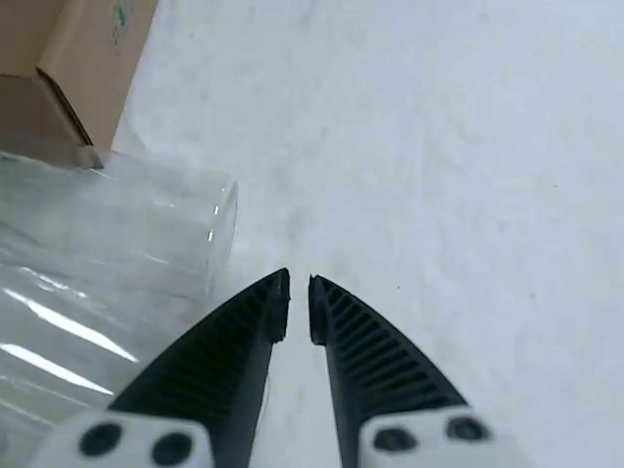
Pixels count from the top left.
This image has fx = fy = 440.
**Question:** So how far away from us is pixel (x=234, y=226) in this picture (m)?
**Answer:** 0.17

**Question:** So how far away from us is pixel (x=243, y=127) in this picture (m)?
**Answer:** 0.19

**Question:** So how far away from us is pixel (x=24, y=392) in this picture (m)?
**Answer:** 0.14

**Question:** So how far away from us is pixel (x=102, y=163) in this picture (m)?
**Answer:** 0.17

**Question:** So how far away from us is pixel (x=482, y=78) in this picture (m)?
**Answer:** 0.22

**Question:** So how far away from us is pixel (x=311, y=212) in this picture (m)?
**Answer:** 0.18

